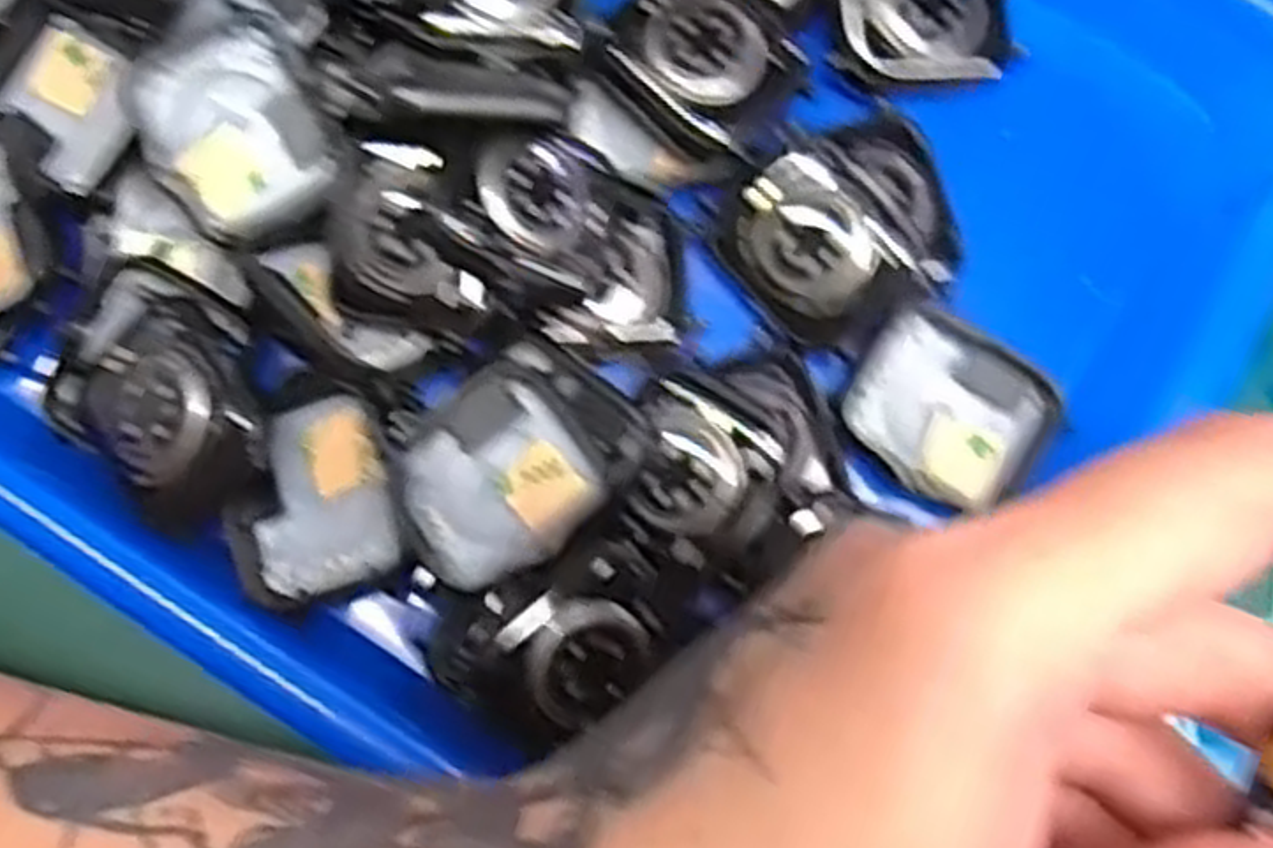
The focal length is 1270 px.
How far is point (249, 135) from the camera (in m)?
0.264
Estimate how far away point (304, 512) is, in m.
0.257
